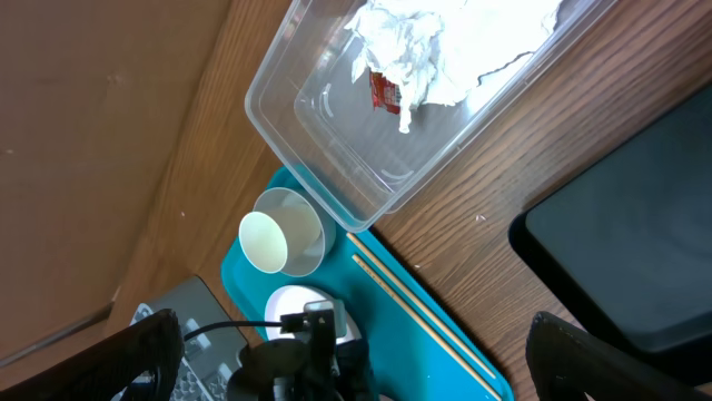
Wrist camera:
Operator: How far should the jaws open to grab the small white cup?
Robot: 64 mm
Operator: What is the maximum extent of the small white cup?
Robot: 104 mm
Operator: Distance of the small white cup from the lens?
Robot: 410 mm
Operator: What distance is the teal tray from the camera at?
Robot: 468 mm
